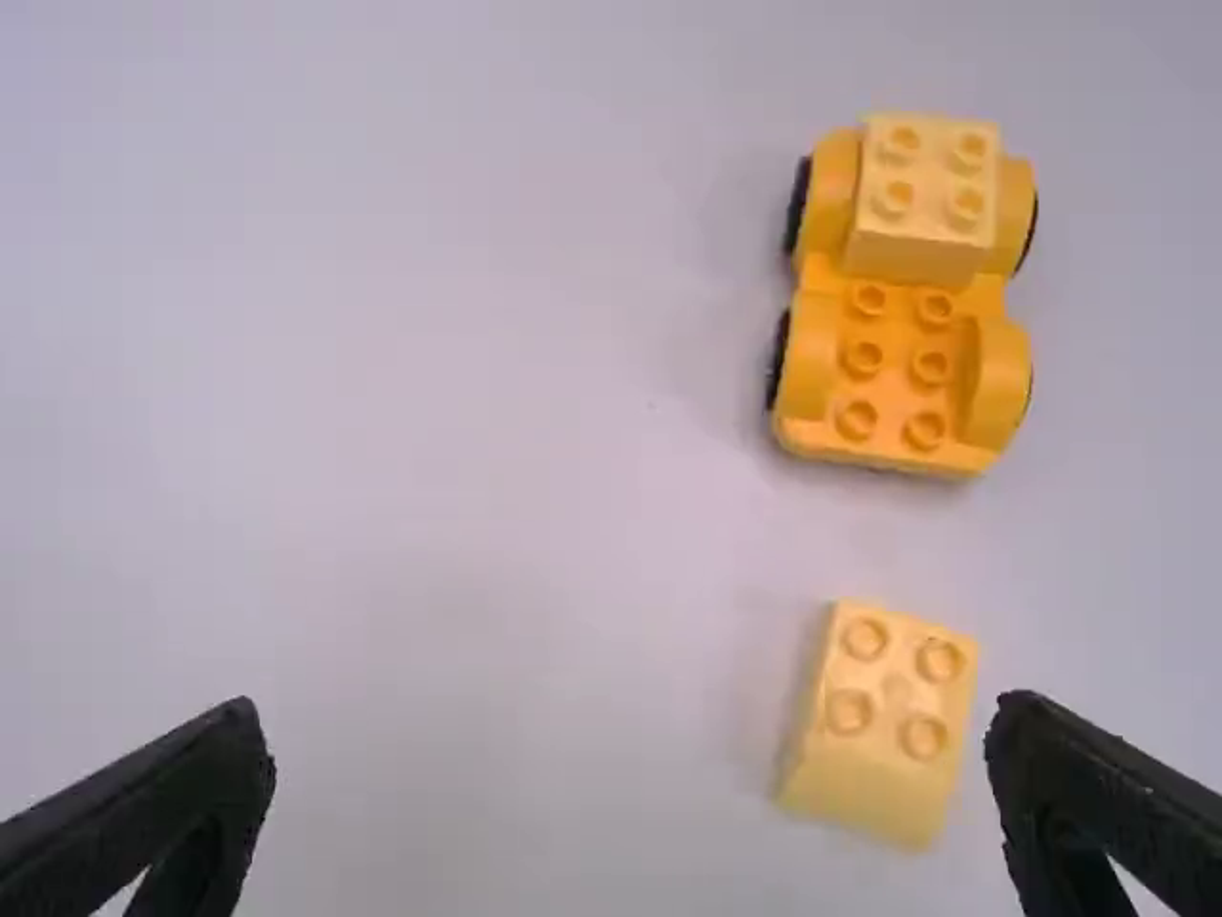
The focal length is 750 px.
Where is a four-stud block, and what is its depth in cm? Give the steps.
Location: (883, 713)
Edges: (850, 828), (912, 617)
Apparent size = √((912 - 850)² + (828 - 617)²) = 220 px
Actual size ≈ 4.6 cm
Depth = focal length · actual size / apparent size = 750 · 4.6 / 220 = 15.7 cm
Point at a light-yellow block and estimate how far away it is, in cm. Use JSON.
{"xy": [927, 201], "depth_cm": 17.3}
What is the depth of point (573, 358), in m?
0.21
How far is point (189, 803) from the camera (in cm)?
7.8
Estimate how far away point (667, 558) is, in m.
0.19
